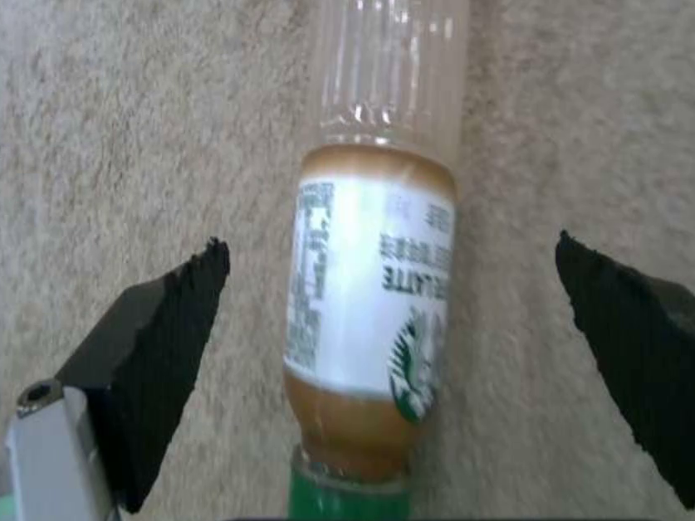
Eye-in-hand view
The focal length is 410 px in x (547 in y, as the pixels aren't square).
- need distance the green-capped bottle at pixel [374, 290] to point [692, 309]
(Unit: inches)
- 2.7 in
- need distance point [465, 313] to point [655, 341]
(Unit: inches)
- 2.4 in
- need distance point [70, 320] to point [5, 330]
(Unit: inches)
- 2.4 in
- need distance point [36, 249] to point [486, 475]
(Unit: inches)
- 10.3 in
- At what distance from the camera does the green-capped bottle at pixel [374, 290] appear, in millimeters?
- 104 mm
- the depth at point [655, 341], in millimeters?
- 81 mm
